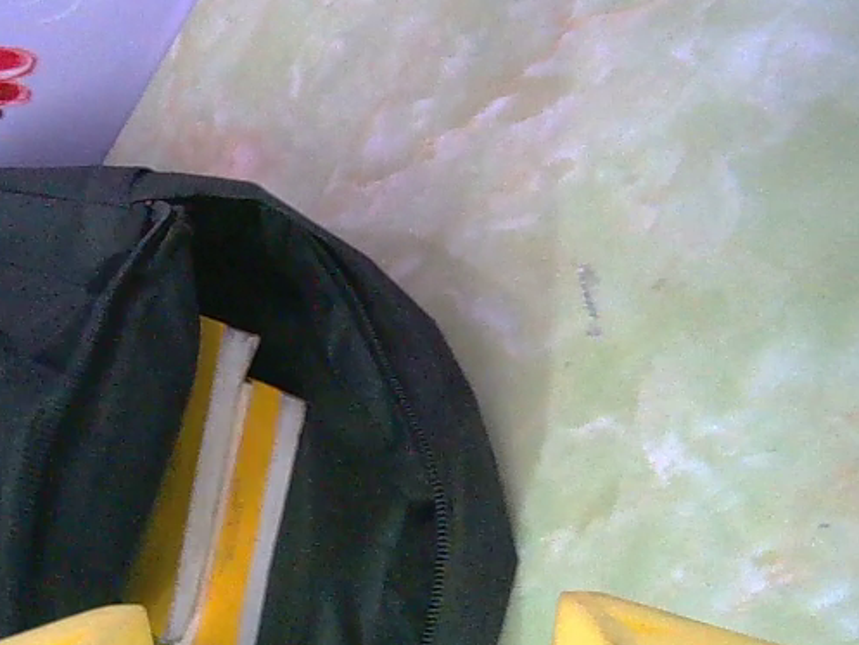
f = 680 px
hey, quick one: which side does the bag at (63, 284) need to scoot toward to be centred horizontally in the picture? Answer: right
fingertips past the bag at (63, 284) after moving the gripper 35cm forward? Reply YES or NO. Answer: YES
